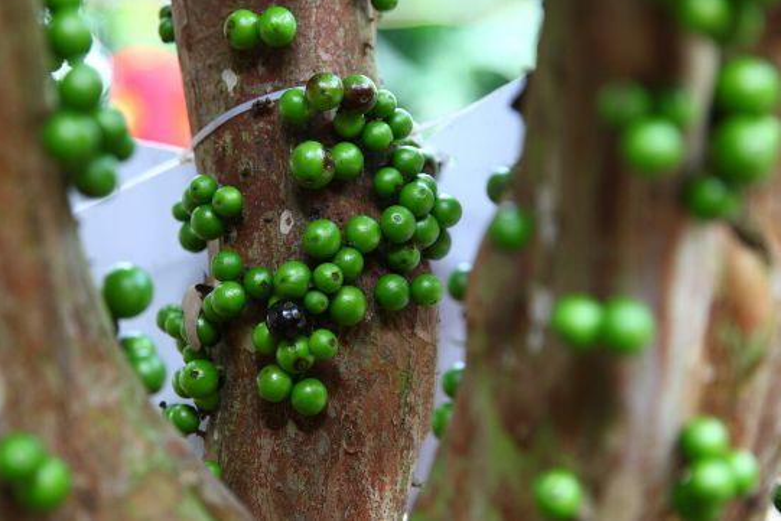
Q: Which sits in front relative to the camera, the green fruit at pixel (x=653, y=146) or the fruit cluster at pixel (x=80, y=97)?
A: green fruit
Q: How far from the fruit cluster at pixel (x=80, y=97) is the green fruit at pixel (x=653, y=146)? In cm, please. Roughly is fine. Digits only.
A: 18
